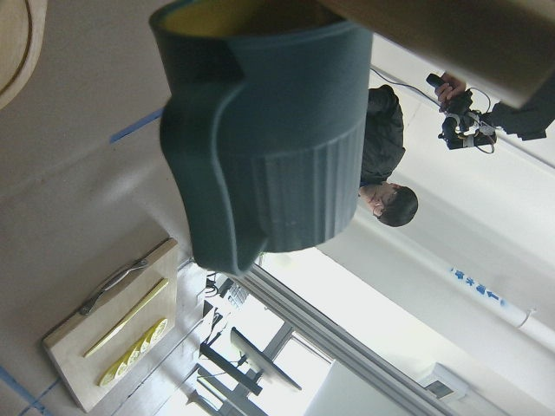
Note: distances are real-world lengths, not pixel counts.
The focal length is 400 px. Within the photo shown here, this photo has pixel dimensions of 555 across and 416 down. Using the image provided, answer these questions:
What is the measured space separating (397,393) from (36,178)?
2.114ft

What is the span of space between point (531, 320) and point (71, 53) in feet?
9.199

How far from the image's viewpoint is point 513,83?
9.9 cm

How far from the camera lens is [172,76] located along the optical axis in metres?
0.138

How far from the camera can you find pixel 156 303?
746 mm

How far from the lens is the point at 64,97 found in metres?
0.342

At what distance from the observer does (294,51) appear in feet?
0.391

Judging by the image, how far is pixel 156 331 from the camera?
80.9 centimetres

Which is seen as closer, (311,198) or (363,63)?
(363,63)

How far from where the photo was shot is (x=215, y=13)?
6.23 inches

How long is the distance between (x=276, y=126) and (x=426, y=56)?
0.050 metres

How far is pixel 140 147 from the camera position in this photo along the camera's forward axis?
1.532ft

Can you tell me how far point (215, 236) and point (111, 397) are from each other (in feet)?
2.994

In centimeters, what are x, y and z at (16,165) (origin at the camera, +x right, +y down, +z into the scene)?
(-22.1, -3.8, 34.0)

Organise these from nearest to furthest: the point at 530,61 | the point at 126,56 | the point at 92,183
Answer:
the point at 530,61 < the point at 126,56 < the point at 92,183

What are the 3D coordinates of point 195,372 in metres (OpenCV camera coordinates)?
(-0.304, 0.599, 1.490)

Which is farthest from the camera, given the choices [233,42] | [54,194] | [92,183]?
[92,183]

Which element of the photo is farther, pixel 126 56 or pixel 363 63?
pixel 126 56

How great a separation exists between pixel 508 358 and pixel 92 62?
9.031 feet

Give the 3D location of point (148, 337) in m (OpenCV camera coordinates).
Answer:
(-0.255, 0.251, 0.796)

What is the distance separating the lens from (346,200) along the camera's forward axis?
17.6 cm

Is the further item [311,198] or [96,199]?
[96,199]

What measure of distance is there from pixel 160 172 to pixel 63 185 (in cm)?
14.8
